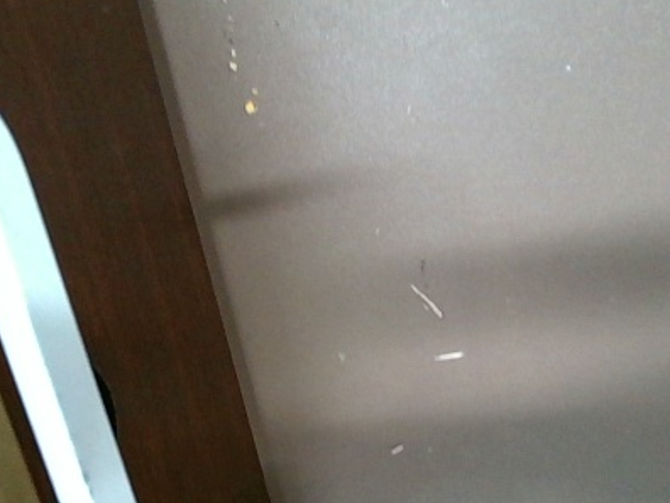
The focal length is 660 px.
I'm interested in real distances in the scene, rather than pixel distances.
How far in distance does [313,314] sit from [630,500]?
0.14 metres

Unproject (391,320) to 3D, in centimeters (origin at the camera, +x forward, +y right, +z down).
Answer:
(25.9, 2.2, 2.8)

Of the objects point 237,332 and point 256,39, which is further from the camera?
point 237,332

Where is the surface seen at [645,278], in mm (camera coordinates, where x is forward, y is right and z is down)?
(234, 110, 10)

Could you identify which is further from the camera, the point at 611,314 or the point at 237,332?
the point at 237,332

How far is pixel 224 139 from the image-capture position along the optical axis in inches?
10.23

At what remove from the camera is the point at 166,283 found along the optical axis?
0.23m

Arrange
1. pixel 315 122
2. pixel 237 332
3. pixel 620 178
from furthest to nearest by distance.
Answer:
pixel 237 332 → pixel 315 122 → pixel 620 178

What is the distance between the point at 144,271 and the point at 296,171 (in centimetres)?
7.3

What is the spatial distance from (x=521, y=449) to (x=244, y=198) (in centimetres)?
14.9

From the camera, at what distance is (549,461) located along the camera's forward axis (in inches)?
10.03

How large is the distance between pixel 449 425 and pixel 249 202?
4.74 inches

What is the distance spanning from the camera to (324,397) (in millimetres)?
272

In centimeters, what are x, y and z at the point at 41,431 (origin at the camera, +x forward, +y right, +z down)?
(11.6, -5.4, 3.3)

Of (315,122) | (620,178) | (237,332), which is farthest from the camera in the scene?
(237,332)

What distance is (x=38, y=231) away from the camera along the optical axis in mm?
122

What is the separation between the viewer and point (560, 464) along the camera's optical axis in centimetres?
25.4

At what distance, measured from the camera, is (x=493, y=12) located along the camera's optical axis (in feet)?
0.75

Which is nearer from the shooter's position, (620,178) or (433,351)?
(620,178)

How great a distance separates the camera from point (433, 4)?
9.18 inches

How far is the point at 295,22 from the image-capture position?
0.805ft

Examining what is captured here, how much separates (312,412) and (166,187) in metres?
0.11

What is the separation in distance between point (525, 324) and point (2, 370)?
0.18m
